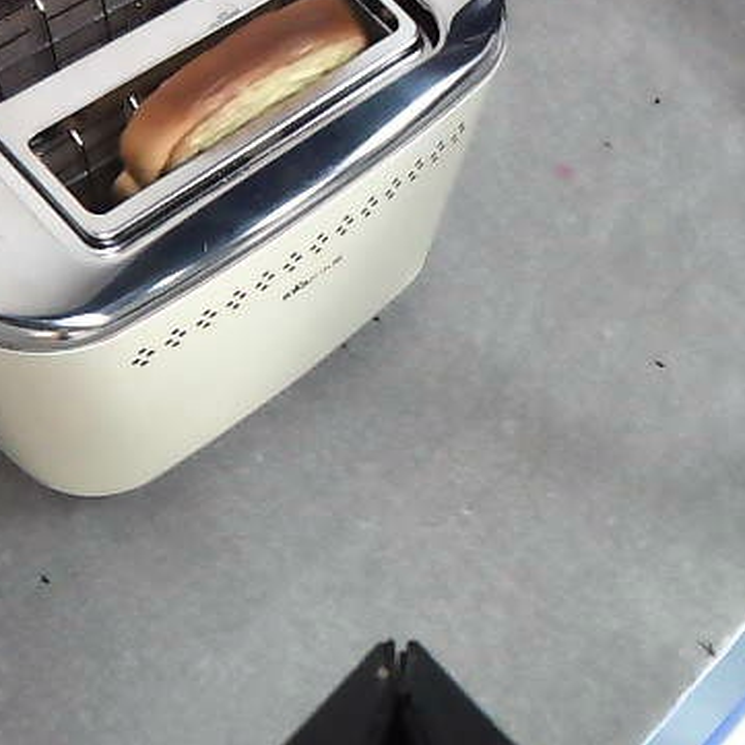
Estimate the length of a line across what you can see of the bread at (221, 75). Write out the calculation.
Actual size ≈ 2.9 cm
Endpoints: (207, 51), (249, 122)
Size in pixels = √((249 − 207)² + (122 − 51)²) = 82 px
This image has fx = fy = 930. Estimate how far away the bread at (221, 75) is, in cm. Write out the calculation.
Depth = focal length × actual size / size in pixels = 930 × 2.9 / 82 = 32.9 cm
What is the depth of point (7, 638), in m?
0.427
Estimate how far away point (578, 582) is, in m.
0.485
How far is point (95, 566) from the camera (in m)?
0.444
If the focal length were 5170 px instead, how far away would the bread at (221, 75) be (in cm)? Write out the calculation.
Depth = focal length × actual size / size in pixels = 5170 × 2.9 / 82 = 182.8 cm
